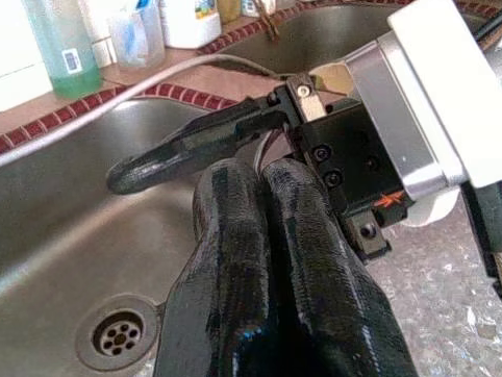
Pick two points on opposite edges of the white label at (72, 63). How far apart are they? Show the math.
Actual span ~ 2.8 cm
Opposite edges: (68, 49), (76, 72)
Span in the image = sqrt((76 - 68)**2 + (72 - 49)**2) = 24 px
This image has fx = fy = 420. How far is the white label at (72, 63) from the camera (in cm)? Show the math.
Depth = focal length * actual span / span in the image = 420 * 2.8 / 24 = 49.0 cm
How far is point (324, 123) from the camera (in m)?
0.147
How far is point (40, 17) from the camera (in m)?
0.461
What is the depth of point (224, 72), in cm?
54.0
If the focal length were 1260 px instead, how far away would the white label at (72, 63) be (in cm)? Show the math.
Depth = focal length * actual span / span in the image = 1260 * 2.8 / 24 = 147.0 cm
